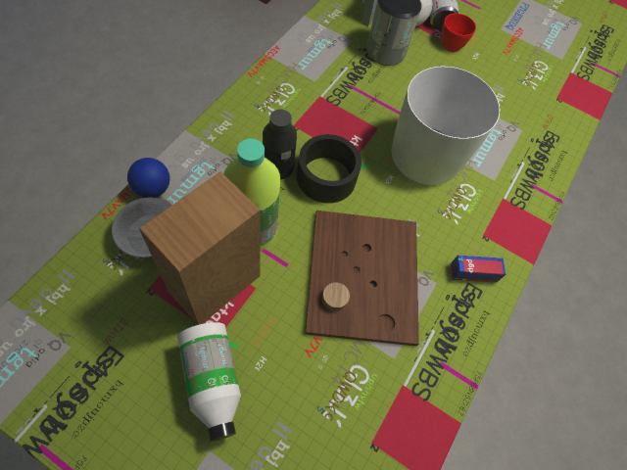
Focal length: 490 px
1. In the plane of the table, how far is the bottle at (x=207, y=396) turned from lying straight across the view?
73°.
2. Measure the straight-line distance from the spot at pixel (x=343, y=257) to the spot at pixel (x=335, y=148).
18 cm.
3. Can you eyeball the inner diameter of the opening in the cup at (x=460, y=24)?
6 cm.
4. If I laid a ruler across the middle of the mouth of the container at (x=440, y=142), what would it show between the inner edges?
13 cm.
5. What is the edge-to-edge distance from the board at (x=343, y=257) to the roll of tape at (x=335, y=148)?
2 cm.
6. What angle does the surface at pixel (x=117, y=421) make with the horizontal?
0°.
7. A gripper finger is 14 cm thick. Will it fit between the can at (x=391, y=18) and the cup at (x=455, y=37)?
No.
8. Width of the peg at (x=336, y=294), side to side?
4 cm.
